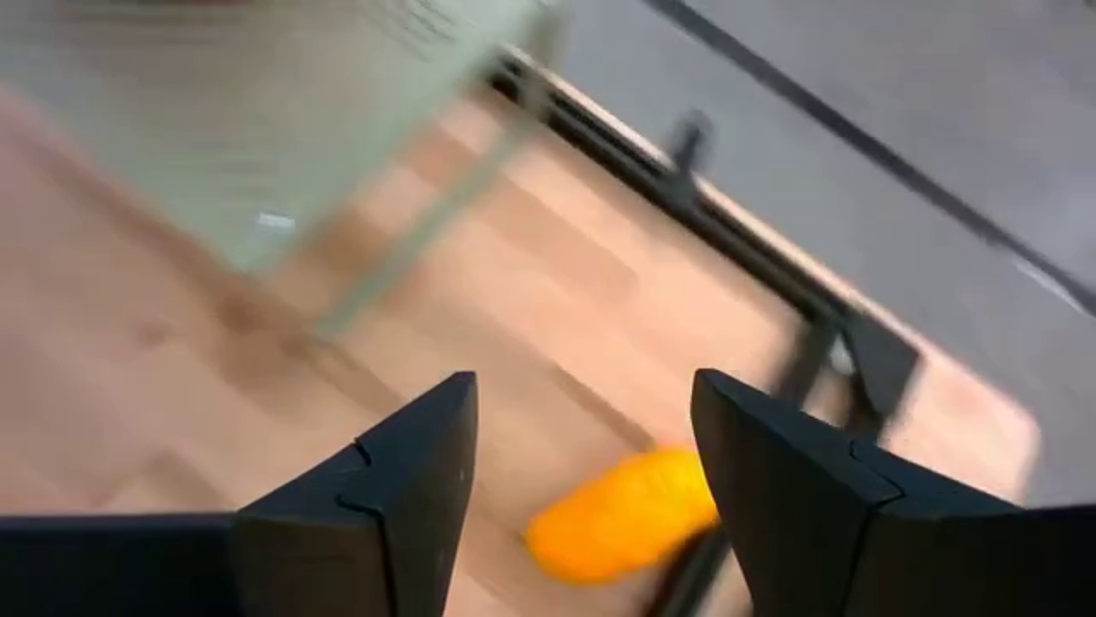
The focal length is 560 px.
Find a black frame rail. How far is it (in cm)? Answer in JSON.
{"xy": [843, 326], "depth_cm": 38.7}
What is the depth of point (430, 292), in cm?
36.6
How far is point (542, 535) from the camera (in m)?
0.309
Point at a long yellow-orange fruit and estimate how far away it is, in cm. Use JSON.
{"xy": [634, 513], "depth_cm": 30.5}
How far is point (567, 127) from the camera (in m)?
0.414
